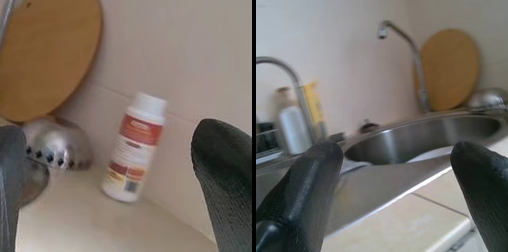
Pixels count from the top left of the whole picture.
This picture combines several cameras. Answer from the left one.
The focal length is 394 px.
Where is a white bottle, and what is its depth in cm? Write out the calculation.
Location: (134, 149)
Edges: (117, 200), (152, 95)
Size in the image = sqrt((152 - 117)^2 + (200 - 95)^2) = 111 px
Actual size: about 13.2 cm
Depth = focal length * actual size / size in the image = 394 * 13.2 / 111 = 46.9 cm
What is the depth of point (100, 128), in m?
0.612
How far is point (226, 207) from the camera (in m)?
0.082
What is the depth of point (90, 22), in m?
0.664
